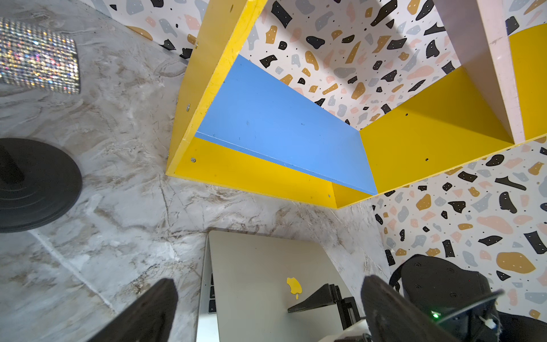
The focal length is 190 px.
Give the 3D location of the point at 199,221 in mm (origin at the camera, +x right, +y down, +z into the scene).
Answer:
(-130, 75, 355)

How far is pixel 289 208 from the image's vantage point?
1.646 ft

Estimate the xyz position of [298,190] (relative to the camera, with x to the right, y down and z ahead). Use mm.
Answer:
(79, 32, 533)

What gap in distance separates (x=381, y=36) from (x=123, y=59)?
587mm

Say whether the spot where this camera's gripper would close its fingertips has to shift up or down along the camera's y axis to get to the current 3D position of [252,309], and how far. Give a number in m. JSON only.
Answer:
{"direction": "down", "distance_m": 0.126}

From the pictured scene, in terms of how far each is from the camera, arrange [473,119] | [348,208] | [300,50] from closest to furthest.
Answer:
[473,119]
[300,50]
[348,208]

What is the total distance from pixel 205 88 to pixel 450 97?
529 mm

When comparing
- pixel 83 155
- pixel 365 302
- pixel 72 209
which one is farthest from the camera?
pixel 83 155

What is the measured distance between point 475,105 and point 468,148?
0.278 feet

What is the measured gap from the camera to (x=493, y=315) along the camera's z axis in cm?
16.4

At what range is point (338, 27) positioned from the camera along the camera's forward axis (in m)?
0.452

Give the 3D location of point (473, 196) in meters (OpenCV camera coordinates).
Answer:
(0.655, 0.055, 0.616)

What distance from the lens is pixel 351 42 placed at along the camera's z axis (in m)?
0.486

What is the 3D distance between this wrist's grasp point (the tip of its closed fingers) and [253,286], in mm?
237

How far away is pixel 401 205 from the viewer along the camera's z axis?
0.765m

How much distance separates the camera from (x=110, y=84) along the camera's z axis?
0.349 m

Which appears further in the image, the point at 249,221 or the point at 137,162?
the point at 249,221

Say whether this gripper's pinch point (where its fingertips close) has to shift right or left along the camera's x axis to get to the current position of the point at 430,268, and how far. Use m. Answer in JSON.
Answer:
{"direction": "right", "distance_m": 0.172}

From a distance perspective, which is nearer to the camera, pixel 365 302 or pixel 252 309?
pixel 365 302

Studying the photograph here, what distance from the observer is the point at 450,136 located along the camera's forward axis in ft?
1.365

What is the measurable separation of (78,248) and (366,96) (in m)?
0.770

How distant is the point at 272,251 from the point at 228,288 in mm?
132

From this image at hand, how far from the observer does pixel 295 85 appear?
1.914 ft

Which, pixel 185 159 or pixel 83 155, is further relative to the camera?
pixel 185 159

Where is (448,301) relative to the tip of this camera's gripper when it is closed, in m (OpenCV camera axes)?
(0.168, 0.057, 0.084)

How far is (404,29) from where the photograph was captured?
469 millimetres

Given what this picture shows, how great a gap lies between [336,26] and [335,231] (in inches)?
19.84
